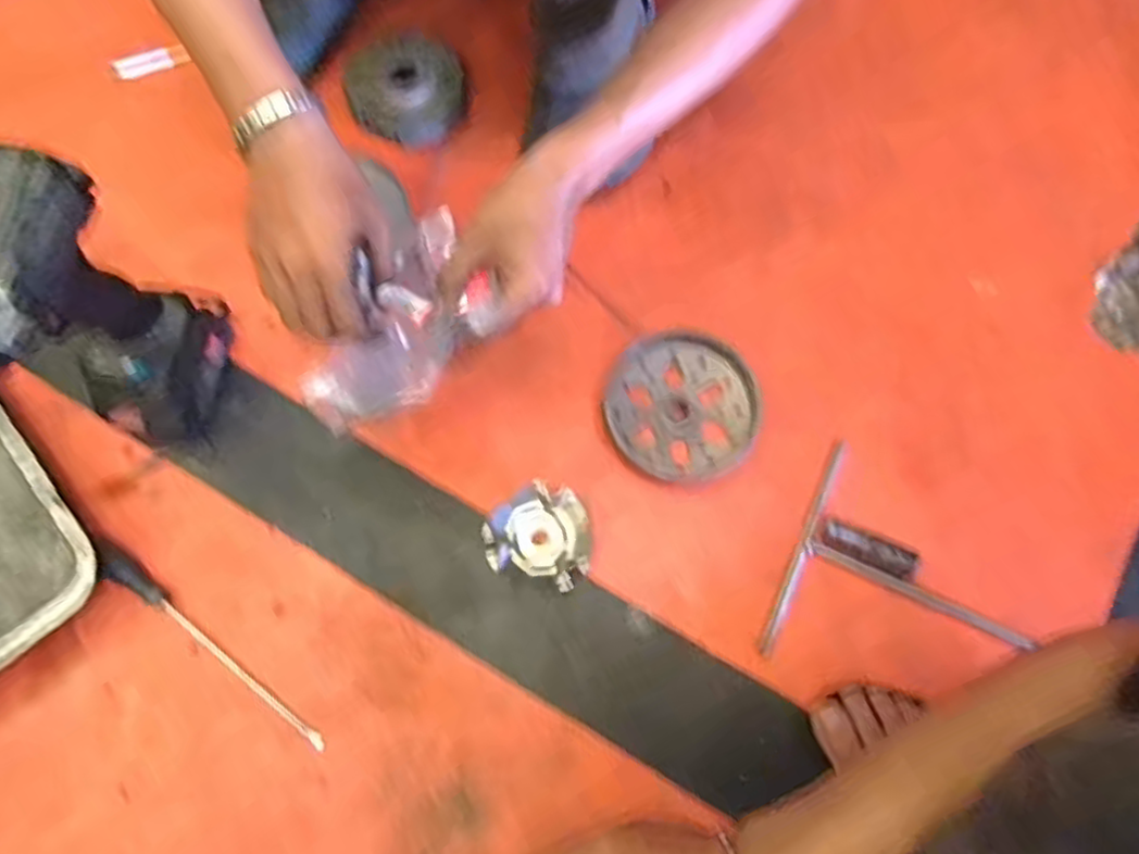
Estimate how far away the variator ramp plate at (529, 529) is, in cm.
62.8
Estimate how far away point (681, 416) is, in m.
0.646
